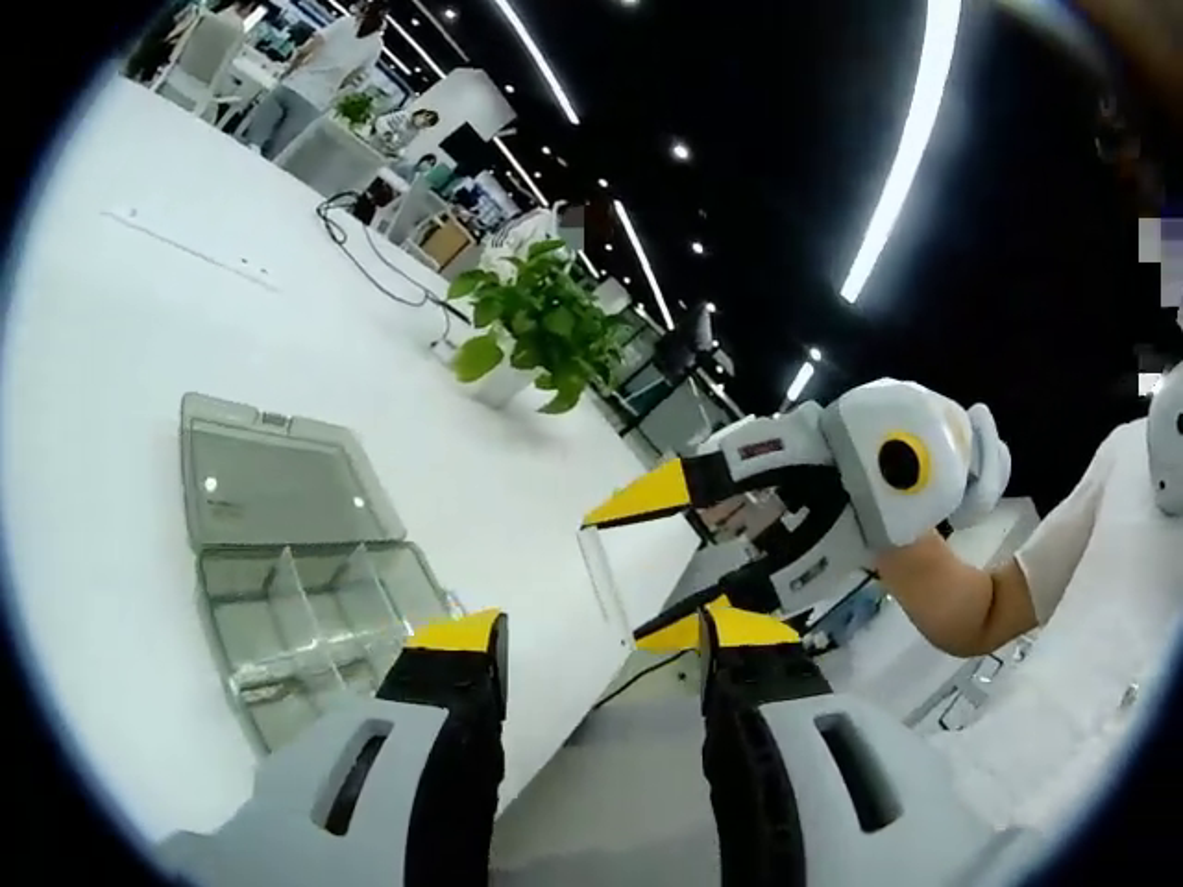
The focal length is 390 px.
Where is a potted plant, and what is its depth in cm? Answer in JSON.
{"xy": [544, 324], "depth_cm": 62.8}
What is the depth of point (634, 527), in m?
0.95
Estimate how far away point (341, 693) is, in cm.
15.2
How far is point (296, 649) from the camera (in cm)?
14.7
